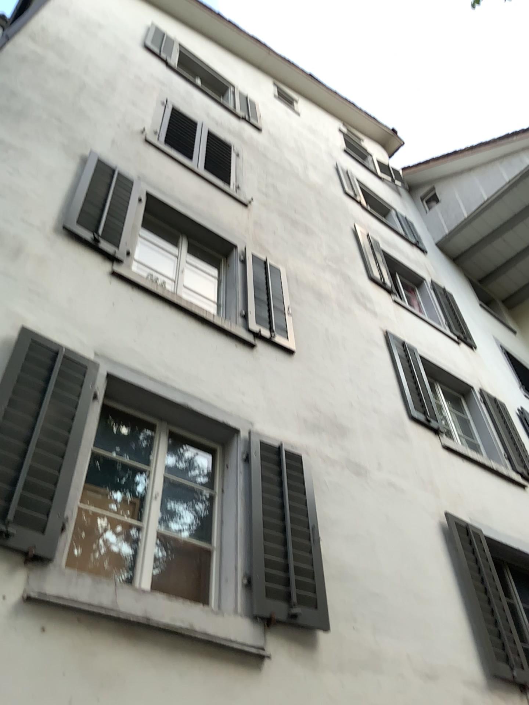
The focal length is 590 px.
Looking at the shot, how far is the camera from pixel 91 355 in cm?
394

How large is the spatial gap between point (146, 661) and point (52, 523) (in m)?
0.83

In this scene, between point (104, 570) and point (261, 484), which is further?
point (261, 484)

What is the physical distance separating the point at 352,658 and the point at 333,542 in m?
0.79

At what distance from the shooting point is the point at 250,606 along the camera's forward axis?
3.51 meters

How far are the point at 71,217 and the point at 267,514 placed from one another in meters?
2.79

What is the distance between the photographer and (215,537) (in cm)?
385

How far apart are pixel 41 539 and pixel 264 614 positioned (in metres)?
1.40

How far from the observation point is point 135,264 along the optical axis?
16.1 feet

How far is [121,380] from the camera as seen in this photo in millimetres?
4027

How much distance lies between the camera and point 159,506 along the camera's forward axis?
3785mm

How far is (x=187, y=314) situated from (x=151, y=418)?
3.71 ft

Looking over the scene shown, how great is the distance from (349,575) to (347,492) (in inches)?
28.2

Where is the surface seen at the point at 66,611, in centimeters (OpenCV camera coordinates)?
(-96, 125, 284)

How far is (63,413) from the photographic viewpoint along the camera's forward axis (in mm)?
3436

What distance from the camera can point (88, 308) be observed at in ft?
13.8

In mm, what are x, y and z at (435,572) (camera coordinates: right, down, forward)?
(1398, 1829, 4855)

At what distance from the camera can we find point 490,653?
4.59 m

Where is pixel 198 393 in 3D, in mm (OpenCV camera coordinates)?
(-501, 320, 4395)
